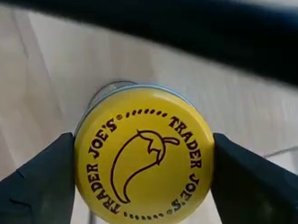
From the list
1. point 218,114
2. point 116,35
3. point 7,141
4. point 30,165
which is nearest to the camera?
point 30,165

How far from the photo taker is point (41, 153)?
8.4 centimetres

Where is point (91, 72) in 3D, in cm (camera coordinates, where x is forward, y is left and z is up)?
(19.5, 4.0, 2.7)

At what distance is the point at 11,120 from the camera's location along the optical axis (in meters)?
0.240

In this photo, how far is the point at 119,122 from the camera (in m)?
0.085

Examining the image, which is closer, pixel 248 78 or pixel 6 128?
pixel 248 78

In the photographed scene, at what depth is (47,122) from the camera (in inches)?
9.65

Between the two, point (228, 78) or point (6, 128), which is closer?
point (228, 78)

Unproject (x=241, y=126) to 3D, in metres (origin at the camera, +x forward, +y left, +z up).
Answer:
(0.222, -0.067, -0.010)

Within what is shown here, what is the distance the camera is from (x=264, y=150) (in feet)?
0.752

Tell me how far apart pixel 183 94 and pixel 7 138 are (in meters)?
0.156

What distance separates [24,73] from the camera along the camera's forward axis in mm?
231

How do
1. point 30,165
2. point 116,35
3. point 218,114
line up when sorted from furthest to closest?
point 218,114, point 116,35, point 30,165

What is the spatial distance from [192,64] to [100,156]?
0.441ft

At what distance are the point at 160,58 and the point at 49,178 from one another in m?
0.143

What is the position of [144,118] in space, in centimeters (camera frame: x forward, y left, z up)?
(8.6, 0.2, -0.2)

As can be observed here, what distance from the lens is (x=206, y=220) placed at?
0.296m

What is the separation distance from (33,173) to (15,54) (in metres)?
0.186

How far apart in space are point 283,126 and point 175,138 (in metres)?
0.165

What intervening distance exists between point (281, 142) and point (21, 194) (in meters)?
0.210

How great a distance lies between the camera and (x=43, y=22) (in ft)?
0.597

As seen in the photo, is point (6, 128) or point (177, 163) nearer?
point (177, 163)

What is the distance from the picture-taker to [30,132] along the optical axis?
0.246m
